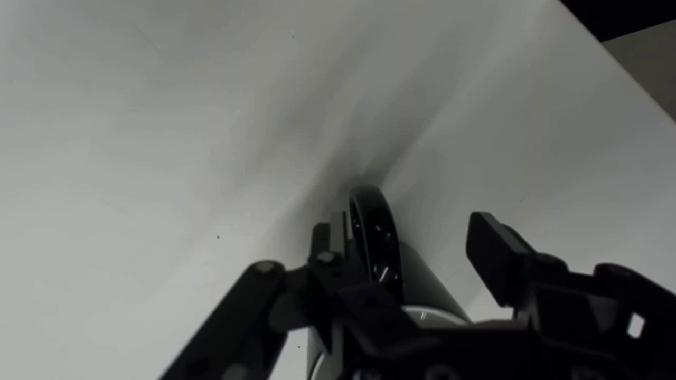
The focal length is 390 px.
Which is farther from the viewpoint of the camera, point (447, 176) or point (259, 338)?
point (447, 176)

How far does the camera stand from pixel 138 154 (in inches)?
9.40

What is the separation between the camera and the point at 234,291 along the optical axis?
4.18 inches

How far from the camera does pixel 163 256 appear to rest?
0.820 ft

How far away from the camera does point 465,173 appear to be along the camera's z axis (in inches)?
9.73

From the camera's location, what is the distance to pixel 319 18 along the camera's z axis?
22.9cm

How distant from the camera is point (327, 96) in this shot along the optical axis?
0.776ft

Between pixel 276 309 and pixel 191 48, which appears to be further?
pixel 191 48

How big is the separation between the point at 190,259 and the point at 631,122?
11.57 inches

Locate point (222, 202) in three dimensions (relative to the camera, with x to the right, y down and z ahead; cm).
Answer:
(-7.3, 0.7, 24.5)

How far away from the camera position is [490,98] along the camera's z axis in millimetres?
240

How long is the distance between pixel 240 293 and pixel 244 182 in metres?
0.147

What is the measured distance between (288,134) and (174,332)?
15.2 cm

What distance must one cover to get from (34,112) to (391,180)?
22.0cm

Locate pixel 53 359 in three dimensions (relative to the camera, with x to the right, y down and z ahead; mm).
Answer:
(-190, 112, 259)

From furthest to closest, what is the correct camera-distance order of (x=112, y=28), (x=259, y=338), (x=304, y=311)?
(x=112, y=28)
(x=304, y=311)
(x=259, y=338)

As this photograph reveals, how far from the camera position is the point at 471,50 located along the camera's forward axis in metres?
0.235

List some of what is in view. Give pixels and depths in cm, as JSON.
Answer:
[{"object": "handle", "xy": [376, 227], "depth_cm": 16.9}]
